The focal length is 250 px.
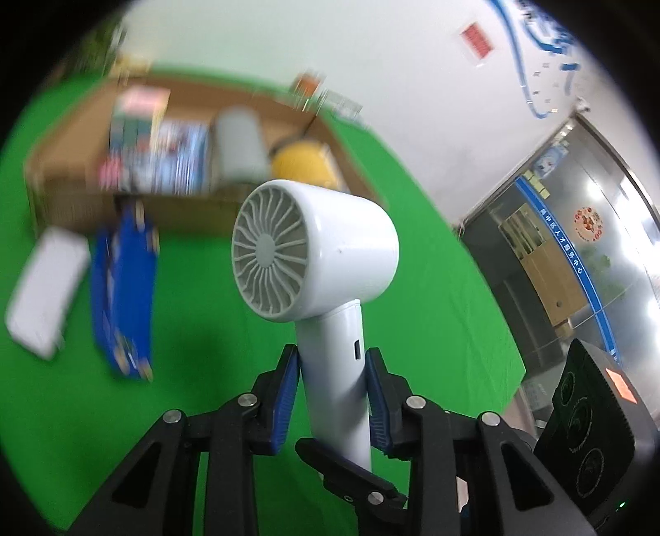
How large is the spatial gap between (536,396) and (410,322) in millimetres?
2427

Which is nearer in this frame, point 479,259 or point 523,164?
point 523,164

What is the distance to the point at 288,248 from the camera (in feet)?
0.276

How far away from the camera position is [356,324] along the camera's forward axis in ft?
0.342

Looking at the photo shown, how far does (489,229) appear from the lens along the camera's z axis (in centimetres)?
206.9

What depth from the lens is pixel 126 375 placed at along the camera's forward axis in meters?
0.136

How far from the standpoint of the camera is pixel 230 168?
0.642 ft

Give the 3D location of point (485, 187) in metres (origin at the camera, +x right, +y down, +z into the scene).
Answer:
(1.345, -0.834, 1.818)

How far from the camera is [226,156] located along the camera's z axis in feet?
0.681

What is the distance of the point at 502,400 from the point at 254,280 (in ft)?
1.684

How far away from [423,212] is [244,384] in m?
0.604

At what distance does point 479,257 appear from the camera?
2.179 metres

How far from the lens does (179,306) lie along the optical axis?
191 millimetres

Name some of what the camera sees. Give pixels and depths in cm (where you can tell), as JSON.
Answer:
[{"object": "white dryer", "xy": [317, 264], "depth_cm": 8.0}, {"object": "box", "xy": [62, 193]}, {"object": "grey cylinder", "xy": [239, 144], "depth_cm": 22.2}, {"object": "yellow roll", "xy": [303, 165], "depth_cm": 25.6}]

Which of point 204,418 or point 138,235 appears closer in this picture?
point 204,418

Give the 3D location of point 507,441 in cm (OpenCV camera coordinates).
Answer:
(5.2, 4.7, 5.1)

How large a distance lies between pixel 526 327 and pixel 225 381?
8.103 ft

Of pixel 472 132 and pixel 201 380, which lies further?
pixel 472 132
